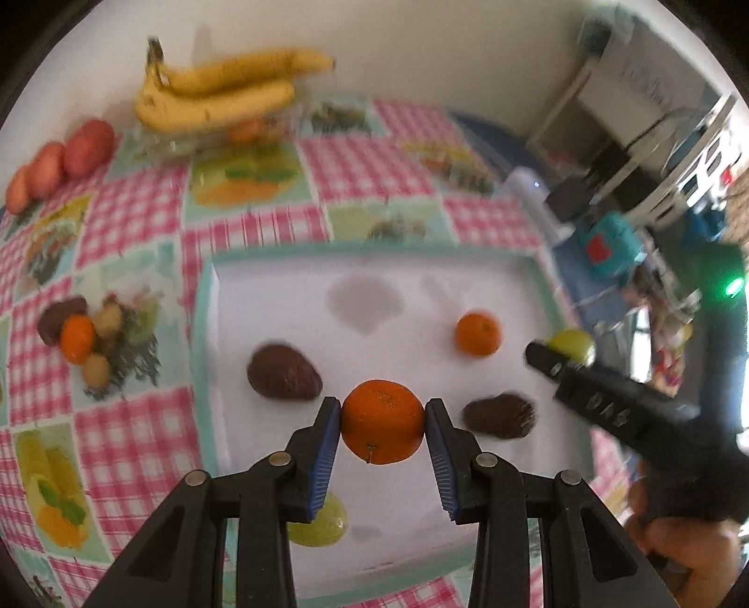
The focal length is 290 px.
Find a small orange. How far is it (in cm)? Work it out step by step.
Location: (477, 330)
Edge pixels: (478, 312), (478, 357)
Size in the image = 357 - 312 = 45 px
True size: about 3.4 cm
Depth = focal length * true size / size in the image = 290 * 3.4 / 45 = 21.9 cm
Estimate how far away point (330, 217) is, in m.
0.23
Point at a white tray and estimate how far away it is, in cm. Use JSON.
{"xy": [368, 313], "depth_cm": 21.2}
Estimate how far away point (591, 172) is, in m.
0.24
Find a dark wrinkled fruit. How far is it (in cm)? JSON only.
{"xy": [279, 372], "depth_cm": 15.3}
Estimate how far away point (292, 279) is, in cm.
20.4
